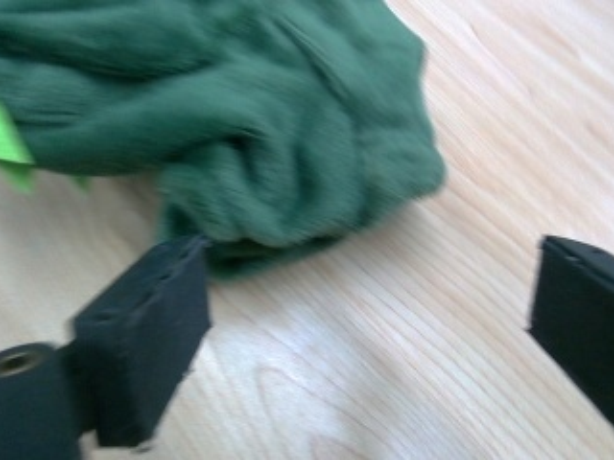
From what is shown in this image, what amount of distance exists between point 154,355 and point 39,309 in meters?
0.09

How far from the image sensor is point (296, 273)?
0.16 m

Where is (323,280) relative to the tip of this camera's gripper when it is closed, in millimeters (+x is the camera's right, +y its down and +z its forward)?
(-10, 13, 45)

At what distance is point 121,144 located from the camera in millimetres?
130

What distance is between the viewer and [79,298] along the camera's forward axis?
0.458 ft

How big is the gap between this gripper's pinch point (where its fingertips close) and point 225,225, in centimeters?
4.7

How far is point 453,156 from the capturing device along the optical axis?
19.9 cm

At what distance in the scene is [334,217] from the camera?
138mm

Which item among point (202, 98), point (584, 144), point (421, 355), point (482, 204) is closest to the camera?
point (202, 98)

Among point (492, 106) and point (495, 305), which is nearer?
point (495, 305)

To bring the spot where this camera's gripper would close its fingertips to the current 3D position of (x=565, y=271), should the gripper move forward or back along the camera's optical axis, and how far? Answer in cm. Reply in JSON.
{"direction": "back", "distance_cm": 3.3}

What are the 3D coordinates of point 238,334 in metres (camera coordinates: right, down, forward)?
(-0.023, 0.035, 0.143)

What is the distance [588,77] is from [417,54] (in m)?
0.17

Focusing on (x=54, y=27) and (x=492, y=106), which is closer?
(x=54, y=27)

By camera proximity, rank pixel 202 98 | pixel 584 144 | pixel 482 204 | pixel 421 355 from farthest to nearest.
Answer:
1. pixel 584 144
2. pixel 482 204
3. pixel 421 355
4. pixel 202 98

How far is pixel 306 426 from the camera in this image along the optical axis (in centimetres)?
13.2

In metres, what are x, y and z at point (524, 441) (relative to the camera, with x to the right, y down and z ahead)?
(0.077, 0.075, 0.142)

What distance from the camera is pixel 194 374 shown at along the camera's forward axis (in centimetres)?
13.5

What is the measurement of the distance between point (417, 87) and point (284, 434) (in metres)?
0.13

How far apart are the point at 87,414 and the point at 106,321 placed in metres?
0.01

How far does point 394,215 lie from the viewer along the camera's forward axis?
177mm

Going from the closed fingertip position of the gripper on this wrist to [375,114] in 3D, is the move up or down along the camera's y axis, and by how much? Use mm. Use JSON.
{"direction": "up", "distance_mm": 46}

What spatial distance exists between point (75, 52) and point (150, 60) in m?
0.02

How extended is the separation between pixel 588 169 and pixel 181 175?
20.5cm

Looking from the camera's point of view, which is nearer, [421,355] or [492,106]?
[421,355]

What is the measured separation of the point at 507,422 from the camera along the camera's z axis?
144 millimetres

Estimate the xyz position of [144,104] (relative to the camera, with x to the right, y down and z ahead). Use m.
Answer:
(-0.049, -0.038, 0.129)
